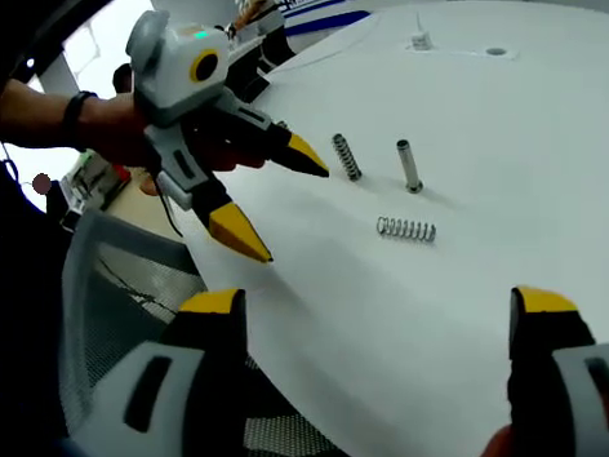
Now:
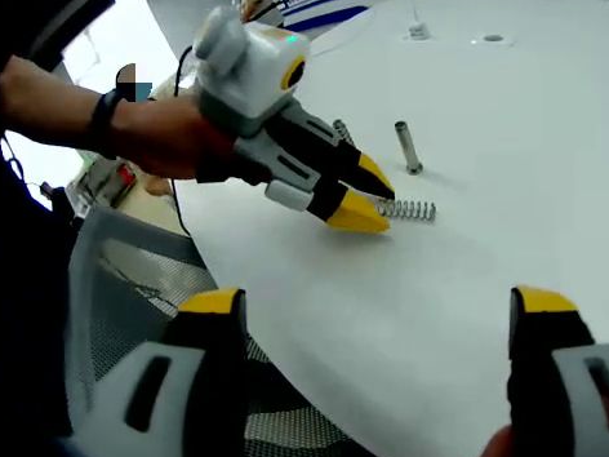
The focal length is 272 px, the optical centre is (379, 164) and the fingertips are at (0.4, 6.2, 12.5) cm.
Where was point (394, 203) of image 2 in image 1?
[394, 221]
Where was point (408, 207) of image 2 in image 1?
[408, 226]
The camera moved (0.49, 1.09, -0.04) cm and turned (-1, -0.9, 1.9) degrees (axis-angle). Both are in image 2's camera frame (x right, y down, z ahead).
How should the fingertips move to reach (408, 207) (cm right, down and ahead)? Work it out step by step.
In image 1: (408, 226)
Lens distortion: too large to triangulate
Estimated depth ≈ 23.8 cm
Right of the camera = (x − centre x) × depth ÷ focal length = (408 − 379) × 23.8 ÷ 272 = 2.5 cm
Down from the camera = (y − centre y) × depth ÷ focal length = (207 − 164) × 23.8 ÷ 272 = 3.8 cm
Offset = (right, down, depth) − fingertips = (2.5, 3.8, 23.8) − (0.4, 6.2, 12.5) = (2.1, -2.4, 11.3) cm
Between the fingers? no
